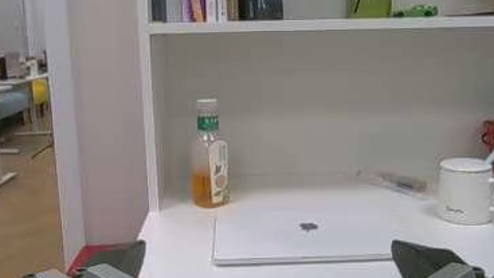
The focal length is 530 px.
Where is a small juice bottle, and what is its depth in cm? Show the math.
Position in the image: (208, 156)
Endpoints: (209, 100), (209, 207)
Size in pixels = 207 - 100 = 107 px
Actual size ≈ 20.2 cm
Depth = focal length * actual size / size in pixels = 530 * 20.2 / 107 = 100.1 cm
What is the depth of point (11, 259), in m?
2.615
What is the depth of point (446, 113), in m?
1.213
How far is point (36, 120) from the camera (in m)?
6.236
